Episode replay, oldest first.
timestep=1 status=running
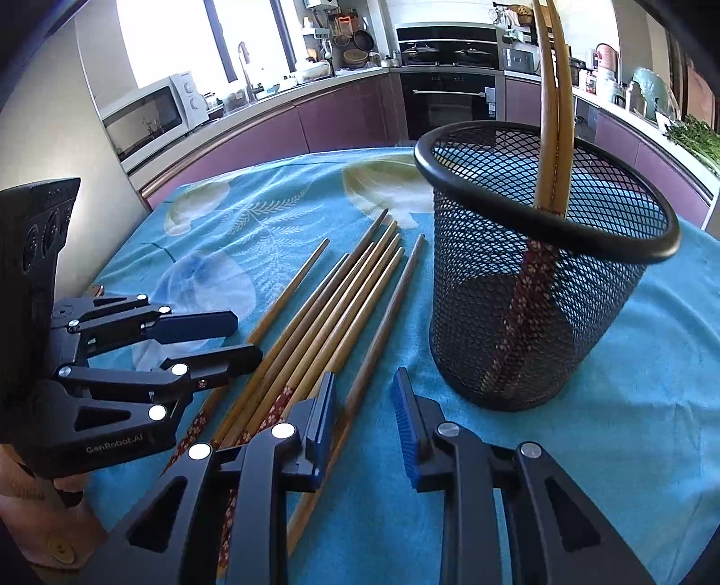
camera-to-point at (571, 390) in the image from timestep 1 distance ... 0.104 metres
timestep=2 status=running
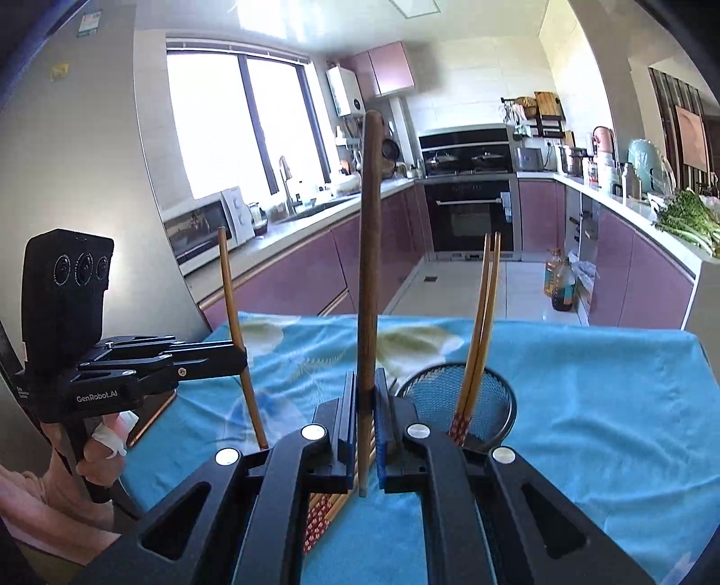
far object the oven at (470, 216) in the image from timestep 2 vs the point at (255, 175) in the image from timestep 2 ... the oven at (470, 216) in the image from timestep 2
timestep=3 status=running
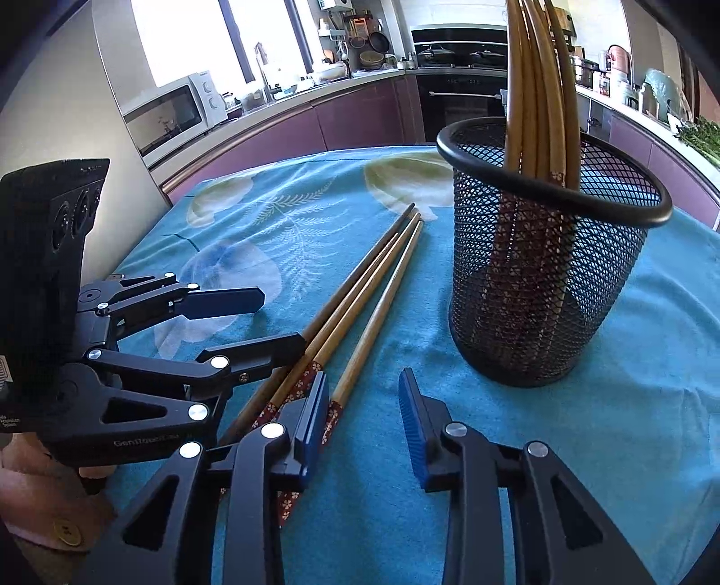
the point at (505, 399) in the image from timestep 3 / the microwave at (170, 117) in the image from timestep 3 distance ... 1.050 metres
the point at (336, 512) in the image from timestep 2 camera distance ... 0.201 metres
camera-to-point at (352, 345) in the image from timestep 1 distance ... 0.144 metres
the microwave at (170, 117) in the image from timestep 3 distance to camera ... 0.555 metres
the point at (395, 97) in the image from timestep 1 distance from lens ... 1.754 metres
